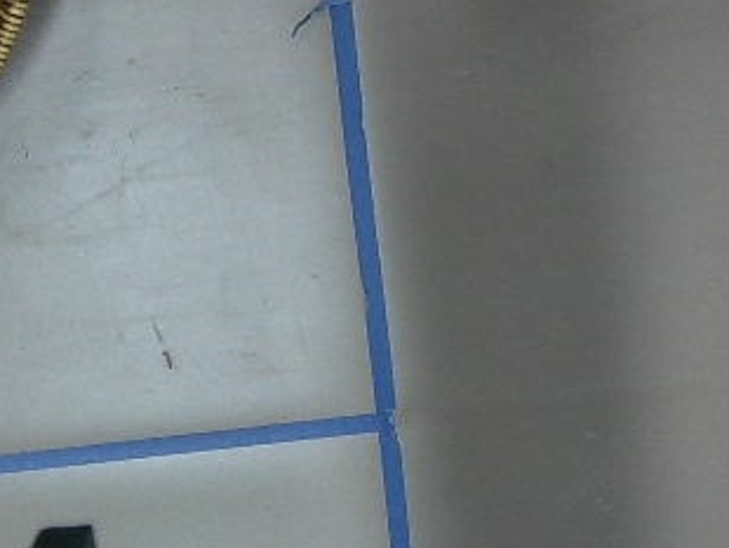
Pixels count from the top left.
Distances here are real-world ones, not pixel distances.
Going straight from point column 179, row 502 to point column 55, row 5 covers 244 mm.
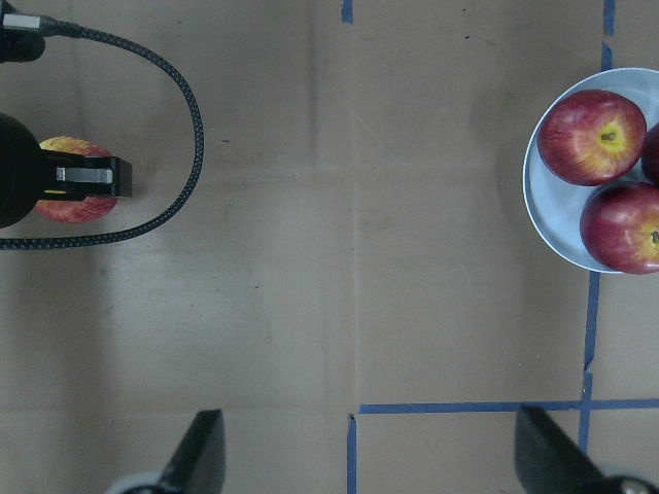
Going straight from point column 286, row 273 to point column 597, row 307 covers 307 mm.
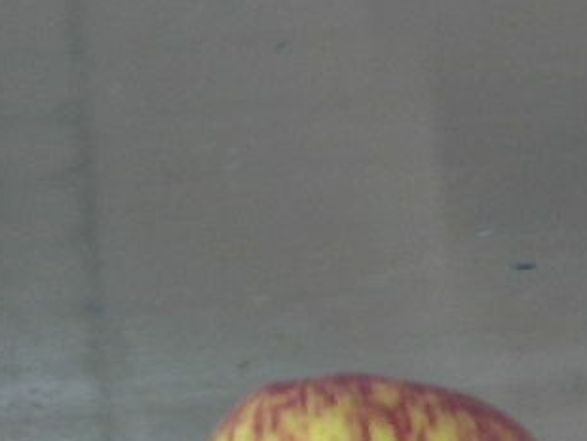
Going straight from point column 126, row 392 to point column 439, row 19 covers 149 mm.
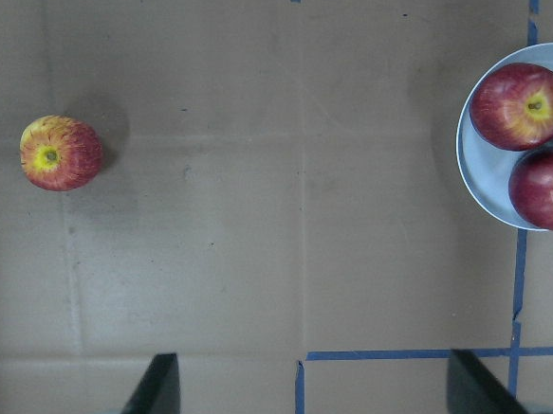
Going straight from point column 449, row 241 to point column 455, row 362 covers 349 mm.
